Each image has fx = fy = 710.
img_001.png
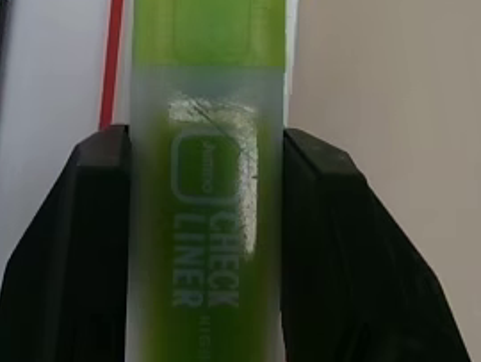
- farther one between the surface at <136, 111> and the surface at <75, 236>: The surface at <136, 111>
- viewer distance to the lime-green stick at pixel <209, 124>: 0.10 m
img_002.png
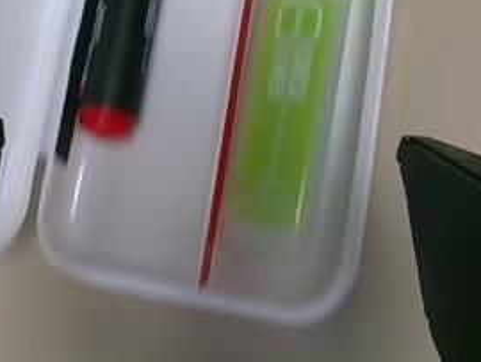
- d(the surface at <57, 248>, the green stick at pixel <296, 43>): 0.09 m
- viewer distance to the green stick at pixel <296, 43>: 0.19 m
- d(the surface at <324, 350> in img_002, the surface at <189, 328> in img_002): 0.04 m
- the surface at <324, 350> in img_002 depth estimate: 0.19 m
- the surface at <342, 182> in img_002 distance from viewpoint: 0.19 m
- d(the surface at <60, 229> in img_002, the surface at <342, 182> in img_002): 0.08 m
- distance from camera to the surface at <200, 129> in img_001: 0.10 m
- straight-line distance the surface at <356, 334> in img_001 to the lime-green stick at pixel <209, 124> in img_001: 0.04 m
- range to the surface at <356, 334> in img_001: 0.08 m
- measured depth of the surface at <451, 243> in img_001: 0.15 m
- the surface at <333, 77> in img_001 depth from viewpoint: 0.15 m
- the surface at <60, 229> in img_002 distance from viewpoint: 0.20 m
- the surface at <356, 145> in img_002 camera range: 0.19 m
